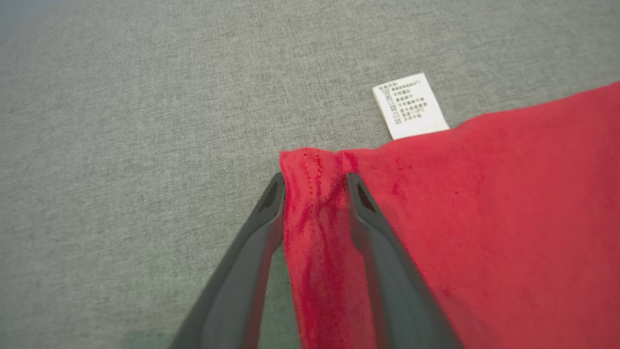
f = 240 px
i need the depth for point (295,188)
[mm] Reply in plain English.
The distance from the camera to point (295,188) is 99 mm.

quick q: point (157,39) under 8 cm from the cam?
No

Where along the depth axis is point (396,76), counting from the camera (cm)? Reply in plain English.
The z-distance from the camera to point (396,76) is 11.3 cm.

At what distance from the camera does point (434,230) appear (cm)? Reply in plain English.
Point (434,230) sits 9.4 cm from the camera.

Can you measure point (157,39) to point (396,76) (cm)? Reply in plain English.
In the real scene, point (157,39) and point (396,76) are separated by 13.5 cm, point to point.

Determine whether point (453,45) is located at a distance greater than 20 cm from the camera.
No

